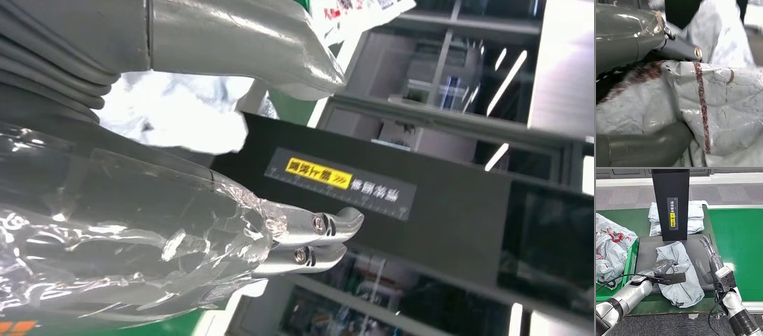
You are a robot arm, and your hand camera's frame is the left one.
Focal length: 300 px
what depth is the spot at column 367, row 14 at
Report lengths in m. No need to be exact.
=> 0.63 metres.
